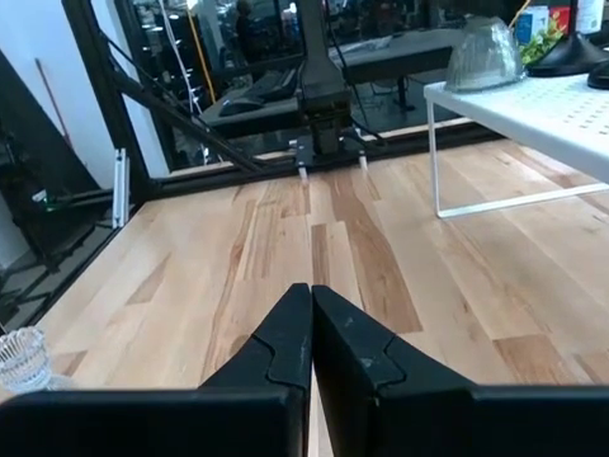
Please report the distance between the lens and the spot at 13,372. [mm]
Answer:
248
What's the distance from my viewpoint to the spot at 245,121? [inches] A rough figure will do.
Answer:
46
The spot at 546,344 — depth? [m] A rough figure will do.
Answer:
0.31
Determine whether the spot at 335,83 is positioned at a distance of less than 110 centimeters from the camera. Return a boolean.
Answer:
True
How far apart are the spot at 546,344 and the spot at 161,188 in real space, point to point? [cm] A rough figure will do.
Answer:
67
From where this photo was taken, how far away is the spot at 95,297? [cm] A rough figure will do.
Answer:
48
